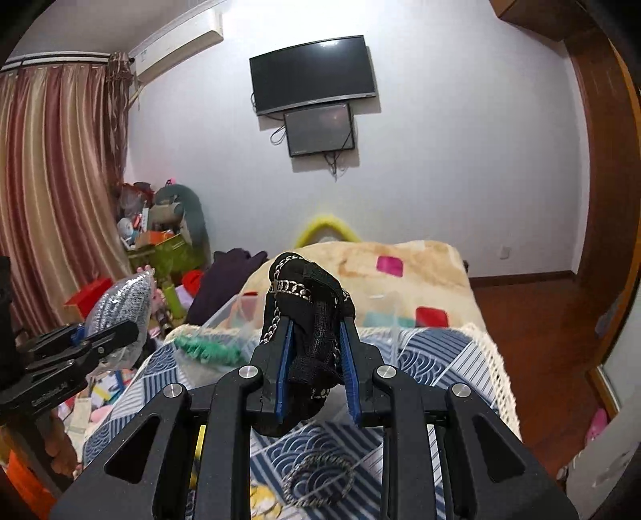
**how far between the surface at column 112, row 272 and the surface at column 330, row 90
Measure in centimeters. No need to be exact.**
~187 centimeters

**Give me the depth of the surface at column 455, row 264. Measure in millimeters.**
~711 millimeters

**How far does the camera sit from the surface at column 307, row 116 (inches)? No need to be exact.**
~49 inches

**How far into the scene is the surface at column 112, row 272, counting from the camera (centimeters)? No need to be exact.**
~135 centimeters

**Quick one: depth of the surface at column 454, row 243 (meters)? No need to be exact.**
~1.43 meters

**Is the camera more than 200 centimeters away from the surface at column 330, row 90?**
no

